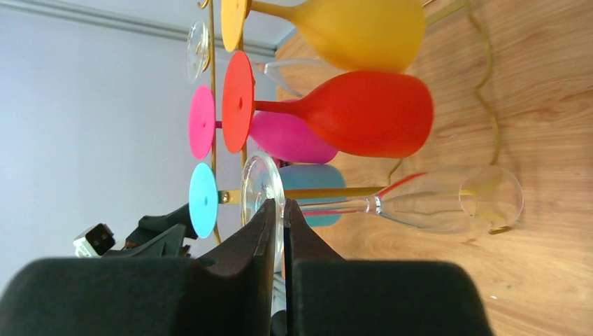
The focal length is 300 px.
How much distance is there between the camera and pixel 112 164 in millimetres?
763

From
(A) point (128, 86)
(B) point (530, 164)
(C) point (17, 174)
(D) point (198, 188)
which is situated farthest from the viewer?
(A) point (128, 86)

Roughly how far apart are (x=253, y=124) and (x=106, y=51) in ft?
2.199

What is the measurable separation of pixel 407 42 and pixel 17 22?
879 mm

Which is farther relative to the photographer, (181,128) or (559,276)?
(181,128)

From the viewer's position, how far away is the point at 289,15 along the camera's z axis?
248mm

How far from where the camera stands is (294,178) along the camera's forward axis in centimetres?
33.9

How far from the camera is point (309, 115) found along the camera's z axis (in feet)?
0.807

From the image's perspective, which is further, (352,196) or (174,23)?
(174,23)

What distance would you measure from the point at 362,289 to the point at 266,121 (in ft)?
1.003

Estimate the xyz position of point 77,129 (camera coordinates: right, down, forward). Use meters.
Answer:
(-0.530, -0.091, 0.731)

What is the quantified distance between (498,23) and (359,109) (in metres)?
0.279

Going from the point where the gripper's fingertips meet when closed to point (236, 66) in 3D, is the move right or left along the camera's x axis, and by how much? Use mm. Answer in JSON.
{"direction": "left", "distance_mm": 37}

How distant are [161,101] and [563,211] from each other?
2.820 feet

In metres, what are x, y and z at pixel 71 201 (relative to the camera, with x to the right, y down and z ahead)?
(-0.536, 0.084, 0.718)

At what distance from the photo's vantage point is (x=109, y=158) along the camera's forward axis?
760mm

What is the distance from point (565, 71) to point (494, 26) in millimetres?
103

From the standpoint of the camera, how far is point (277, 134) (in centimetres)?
33.3

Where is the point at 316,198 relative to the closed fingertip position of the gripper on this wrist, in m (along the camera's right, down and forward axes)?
(0.029, 0.013, 0.155)

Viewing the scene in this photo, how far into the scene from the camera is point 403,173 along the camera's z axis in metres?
0.506

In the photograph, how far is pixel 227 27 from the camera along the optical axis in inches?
9.76

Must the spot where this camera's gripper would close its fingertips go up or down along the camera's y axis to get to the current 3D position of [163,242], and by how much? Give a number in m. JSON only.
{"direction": "down", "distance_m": 0.084}

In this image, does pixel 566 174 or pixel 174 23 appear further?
pixel 174 23

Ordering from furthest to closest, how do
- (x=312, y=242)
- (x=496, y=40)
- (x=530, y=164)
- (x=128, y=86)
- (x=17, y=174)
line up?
(x=128, y=86) > (x=17, y=174) > (x=496, y=40) > (x=530, y=164) > (x=312, y=242)

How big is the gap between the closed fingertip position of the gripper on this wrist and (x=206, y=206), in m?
0.169

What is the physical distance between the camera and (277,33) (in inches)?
35.35

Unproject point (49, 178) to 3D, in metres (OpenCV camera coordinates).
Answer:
(-0.574, 0.028, 0.700)
